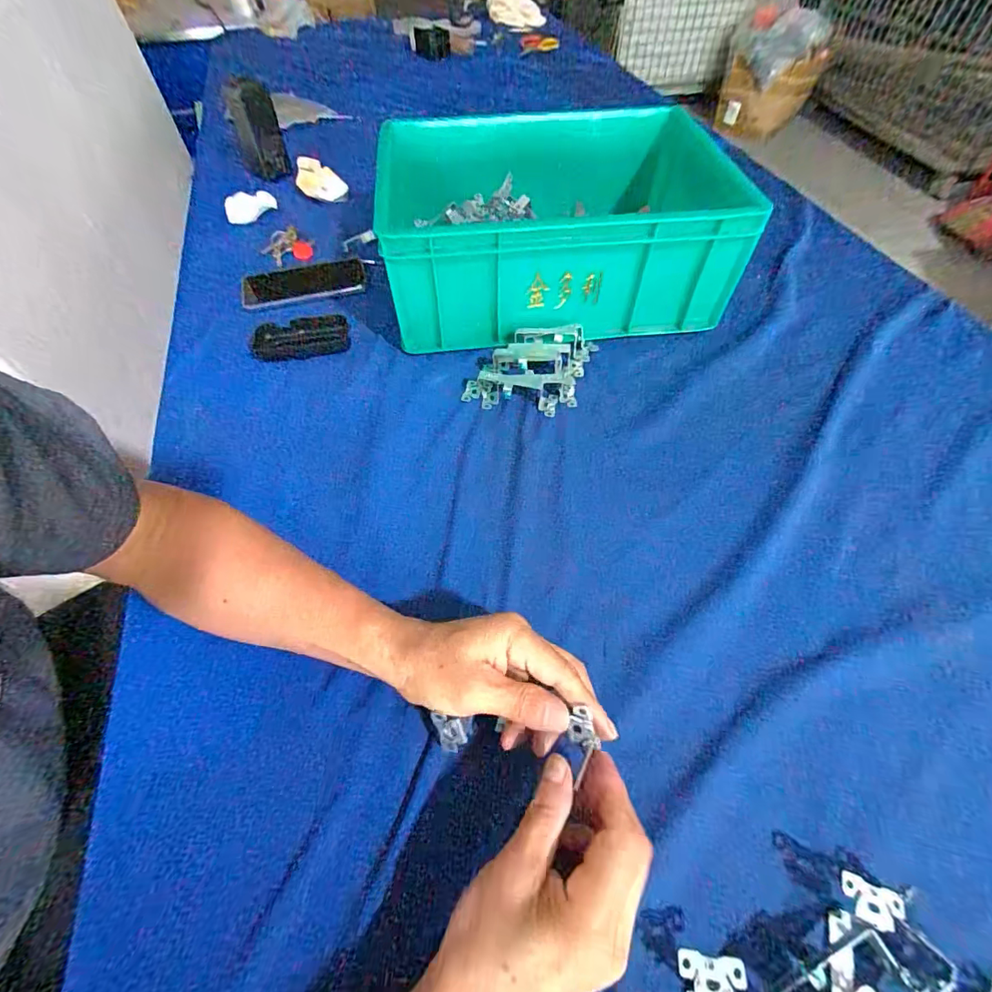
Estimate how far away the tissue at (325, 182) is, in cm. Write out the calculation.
Endpoints: (296, 161), (347, 196)
True size ~ 10.2 cm
Size in the image = sqrt((347 - 296)**2 + (196 - 161)**2) = 62 px
Focal length ~ 460 px
Depth = focal length * true size / size in the image = 460 * 10.2 / 62 = 75.7 cm
